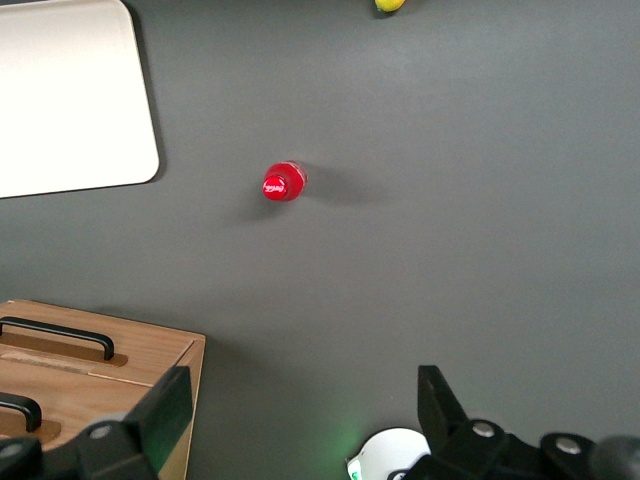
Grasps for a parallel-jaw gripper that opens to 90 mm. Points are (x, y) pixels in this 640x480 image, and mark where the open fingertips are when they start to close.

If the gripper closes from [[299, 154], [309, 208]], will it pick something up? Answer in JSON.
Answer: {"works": false, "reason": "misses"}

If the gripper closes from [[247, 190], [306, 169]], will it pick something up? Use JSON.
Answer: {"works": true}

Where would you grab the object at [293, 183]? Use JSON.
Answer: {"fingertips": [[267, 164], [296, 204]]}

